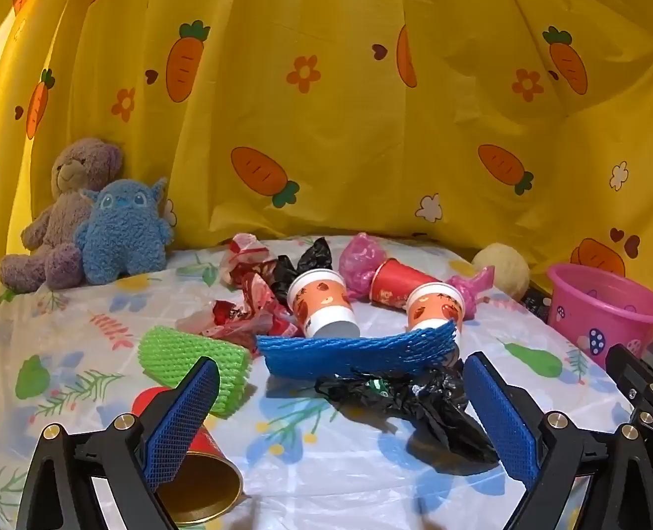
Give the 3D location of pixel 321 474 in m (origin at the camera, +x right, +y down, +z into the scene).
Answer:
(-0.006, 0.148, 0.178)

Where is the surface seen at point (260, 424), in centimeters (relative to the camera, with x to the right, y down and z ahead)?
(-5.5, 12.9, 21.9)

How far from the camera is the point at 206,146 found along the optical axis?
0.474 metres

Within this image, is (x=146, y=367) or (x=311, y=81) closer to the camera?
(x=146, y=367)

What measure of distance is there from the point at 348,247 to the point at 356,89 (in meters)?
0.298

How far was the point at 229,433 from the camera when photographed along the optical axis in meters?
0.207

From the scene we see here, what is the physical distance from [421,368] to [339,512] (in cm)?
14.4

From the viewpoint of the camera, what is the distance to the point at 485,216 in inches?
25.68

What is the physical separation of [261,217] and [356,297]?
0.317 metres

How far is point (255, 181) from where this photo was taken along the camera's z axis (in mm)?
609

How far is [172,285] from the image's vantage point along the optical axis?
44.4cm

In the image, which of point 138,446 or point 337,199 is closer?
point 138,446

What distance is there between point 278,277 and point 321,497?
30.0cm

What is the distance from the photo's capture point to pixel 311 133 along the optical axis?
55.6 centimetres

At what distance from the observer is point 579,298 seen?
28.5 centimetres

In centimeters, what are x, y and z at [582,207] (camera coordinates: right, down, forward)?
(60.0, -14.4, 51.5)

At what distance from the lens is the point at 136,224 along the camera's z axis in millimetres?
458

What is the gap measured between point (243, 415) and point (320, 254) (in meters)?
0.233

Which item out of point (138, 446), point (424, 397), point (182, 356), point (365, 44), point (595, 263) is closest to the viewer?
point (138, 446)

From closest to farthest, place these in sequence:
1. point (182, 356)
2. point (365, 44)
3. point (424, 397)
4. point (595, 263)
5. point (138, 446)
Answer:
point (138, 446) → point (424, 397) → point (182, 356) → point (365, 44) → point (595, 263)

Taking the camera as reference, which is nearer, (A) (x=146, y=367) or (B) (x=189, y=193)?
(A) (x=146, y=367)

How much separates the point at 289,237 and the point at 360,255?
0.274m

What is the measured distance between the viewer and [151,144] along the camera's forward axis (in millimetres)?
508
